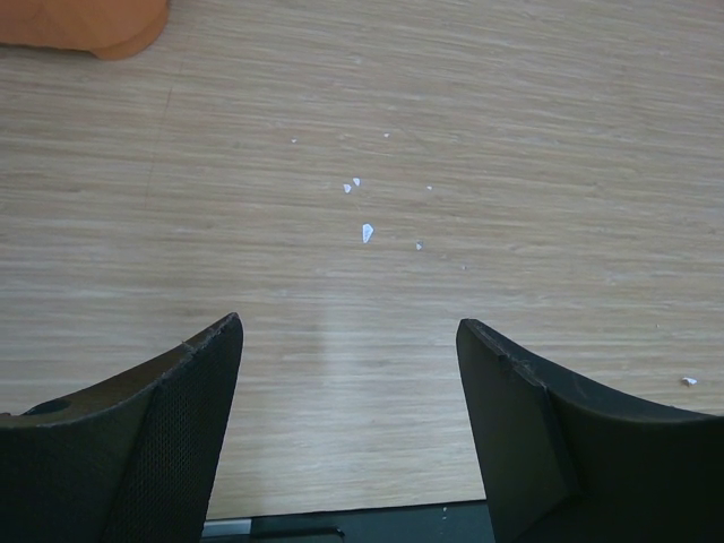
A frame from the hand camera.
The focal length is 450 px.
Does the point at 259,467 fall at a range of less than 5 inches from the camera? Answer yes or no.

no

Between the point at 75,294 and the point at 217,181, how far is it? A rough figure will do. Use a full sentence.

The distance separating the point at 217,181 and the point at 75,294 is roughly 5 inches.

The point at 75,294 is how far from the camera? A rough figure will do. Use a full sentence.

The distance from the camera to the point at 75,294 comes out to 13 inches.

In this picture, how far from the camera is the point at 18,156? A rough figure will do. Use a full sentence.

From the viewpoint of this photo, the point at 18,156 is 13 inches away.

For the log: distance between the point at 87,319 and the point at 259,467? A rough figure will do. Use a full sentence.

Going straight from the point at 87,319 to the point at 259,467 covers 7 inches.

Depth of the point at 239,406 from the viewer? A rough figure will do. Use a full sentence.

From where the picture was taken, the point at 239,406 is about 13 inches away.

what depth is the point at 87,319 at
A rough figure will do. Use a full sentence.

Measured from the camera, the point at 87,319 is 13 inches away.

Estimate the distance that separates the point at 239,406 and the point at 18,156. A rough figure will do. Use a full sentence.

From the point at 239,406 to the point at 18,156 it is 10 inches.

